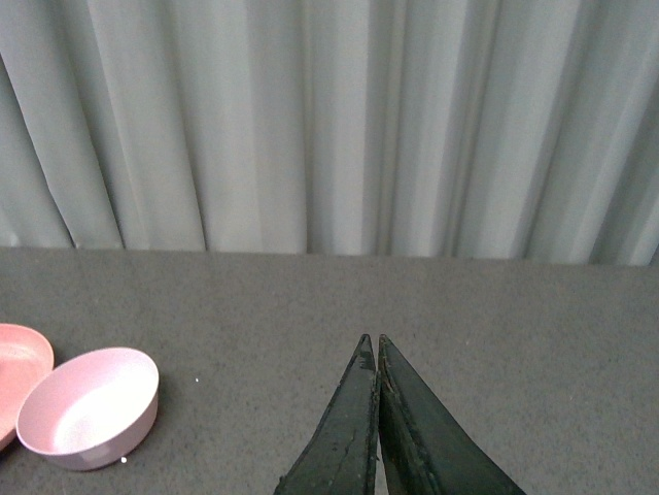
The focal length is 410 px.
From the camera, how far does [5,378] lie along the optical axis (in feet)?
1.508

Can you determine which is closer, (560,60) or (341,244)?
(560,60)

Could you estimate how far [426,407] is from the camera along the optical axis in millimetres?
74

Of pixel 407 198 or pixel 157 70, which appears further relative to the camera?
pixel 407 198

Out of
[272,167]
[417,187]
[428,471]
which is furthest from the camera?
[417,187]

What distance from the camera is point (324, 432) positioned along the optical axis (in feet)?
0.225

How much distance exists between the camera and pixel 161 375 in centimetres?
47.0

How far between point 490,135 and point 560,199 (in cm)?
17.0

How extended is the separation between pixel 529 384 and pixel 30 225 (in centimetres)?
79.1

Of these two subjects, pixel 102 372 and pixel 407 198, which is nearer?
pixel 102 372

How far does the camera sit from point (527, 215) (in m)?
0.687

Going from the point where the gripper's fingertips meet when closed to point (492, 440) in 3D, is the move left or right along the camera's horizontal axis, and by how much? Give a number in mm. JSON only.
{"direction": "right", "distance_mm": 152}

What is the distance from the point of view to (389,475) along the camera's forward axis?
8.3cm

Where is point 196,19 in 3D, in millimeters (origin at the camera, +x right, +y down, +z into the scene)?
(-175, -304, 530)

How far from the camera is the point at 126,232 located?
704mm

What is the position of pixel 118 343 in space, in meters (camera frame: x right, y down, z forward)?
(-0.267, 0.116, 0.516)

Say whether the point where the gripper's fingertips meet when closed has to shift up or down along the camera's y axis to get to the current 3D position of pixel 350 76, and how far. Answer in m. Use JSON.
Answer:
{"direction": "up", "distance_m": 0.268}

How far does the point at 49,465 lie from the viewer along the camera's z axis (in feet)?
1.240

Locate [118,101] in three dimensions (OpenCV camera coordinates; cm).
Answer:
(-29.1, -20.8, 56.0)

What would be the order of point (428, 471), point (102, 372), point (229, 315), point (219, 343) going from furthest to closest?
1. point (229, 315)
2. point (219, 343)
3. point (102, 372)
4. point (428, 471)

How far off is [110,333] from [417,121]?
52.7 centimetres

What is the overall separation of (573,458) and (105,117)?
28.22 inches

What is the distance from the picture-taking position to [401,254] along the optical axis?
0.741 m

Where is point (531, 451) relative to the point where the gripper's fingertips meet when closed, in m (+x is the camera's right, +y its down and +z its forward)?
(0.187, 0.169, 0.291)

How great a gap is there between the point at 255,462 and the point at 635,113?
663 mm

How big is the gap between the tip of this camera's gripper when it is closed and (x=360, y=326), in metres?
0.451

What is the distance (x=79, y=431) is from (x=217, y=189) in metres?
0.382
